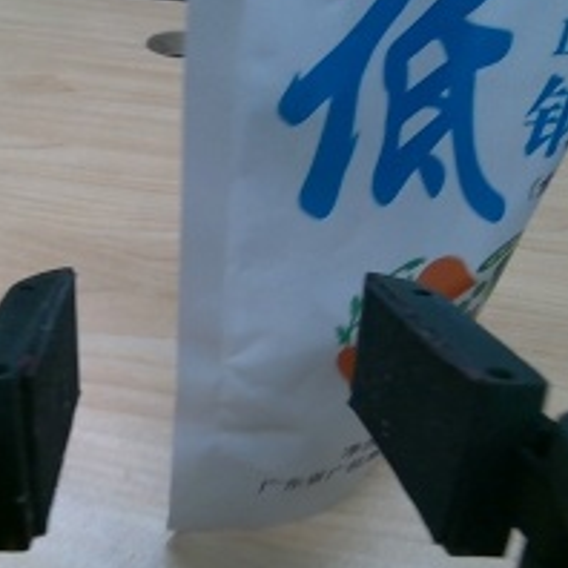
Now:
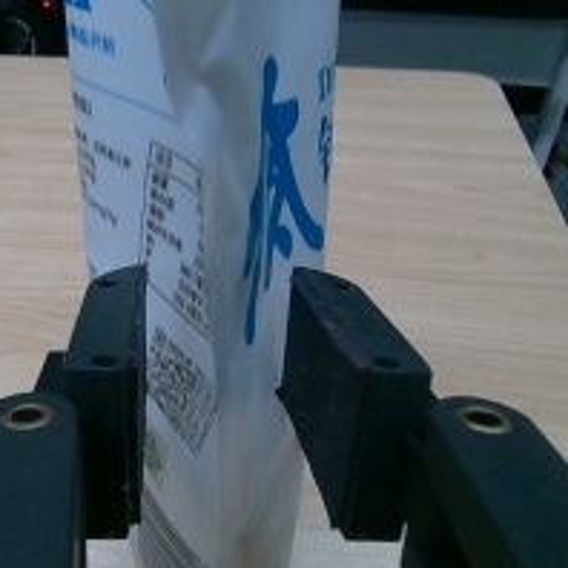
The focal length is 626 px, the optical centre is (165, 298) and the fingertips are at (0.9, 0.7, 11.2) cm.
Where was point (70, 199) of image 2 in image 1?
[143, 140]
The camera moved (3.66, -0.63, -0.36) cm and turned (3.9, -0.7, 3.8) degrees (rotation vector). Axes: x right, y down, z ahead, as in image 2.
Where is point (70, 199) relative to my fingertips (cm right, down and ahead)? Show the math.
Same point in image 1: (143, 140)
Lens distortion: small
With the camera's turn undone = (143, 140) rotated by (-3.9, 0.7, -3.8) degrees = (142, 186)
Parallax in x = 142 - 70 = 72 px
Pixels from centre = 142 - 165 = -23 px
Depth = (focal length × move right - pixels from centre × move ahead) / parallax = (626 × 3.66 - (-23) × (-0.36)) / 72 = (2291.16 - 8.28) / 72 = 2282.88 / 72 = 31.7 cm
Right of the camera = (x - centre x) × depth / focal length = (70 - 165) × 31.7 / 626 = -4.8 cm
Down from the camera = (y - centre y) × depth / focal length = (199 - 298) × 31.7 / 626 = -5.0 cm
From the fingertips = (right, down, depth) - fingertips = (-4.8, -5.0, 31.7) - (0.9, 0.7, 11.2) = (-5.7, -5.7, 20.5) cm
Between the fingers? no
